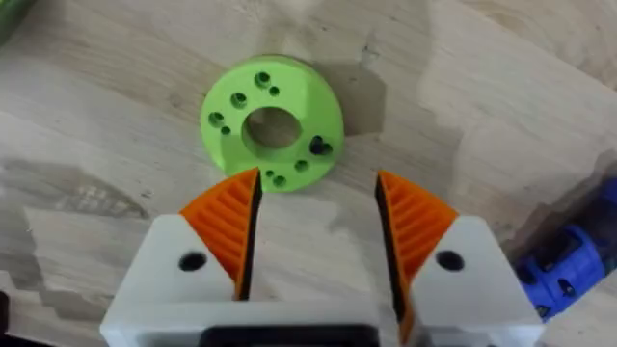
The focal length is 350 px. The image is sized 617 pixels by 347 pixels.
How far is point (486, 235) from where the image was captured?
4.80 inches

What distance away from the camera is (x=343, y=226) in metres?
0.280

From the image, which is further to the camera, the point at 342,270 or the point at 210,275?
the point at 342,270

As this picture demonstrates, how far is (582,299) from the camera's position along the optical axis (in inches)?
12.67

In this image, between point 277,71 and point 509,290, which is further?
point 277,71

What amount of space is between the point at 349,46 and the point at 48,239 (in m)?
0.284

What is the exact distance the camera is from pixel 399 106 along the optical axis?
0.228 metres

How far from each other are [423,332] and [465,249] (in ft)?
0.112

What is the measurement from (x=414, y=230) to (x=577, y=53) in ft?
0.562

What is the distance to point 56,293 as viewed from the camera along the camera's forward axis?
0.325m

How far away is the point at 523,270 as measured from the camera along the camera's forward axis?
0.271 metres

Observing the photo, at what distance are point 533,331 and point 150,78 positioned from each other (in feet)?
0.746

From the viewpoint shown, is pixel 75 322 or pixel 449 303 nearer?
pixel 449 303

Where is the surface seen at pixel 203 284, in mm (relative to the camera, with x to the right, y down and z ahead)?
(-33, 35, 106)

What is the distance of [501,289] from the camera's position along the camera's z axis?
104 millimetres

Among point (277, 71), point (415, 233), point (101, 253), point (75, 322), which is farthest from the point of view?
point (75, 322)

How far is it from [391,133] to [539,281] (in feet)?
0.521

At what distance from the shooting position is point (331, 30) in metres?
0.205

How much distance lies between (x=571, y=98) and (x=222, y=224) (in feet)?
0.751

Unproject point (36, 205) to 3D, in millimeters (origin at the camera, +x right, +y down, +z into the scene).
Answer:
(-214, 29, 272)

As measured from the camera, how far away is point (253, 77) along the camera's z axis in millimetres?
200

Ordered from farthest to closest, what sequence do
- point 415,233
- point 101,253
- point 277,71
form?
point 101,253, point 277,71, point 415,233

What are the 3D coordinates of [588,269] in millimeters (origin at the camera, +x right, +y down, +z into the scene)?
(196, 72, 250)
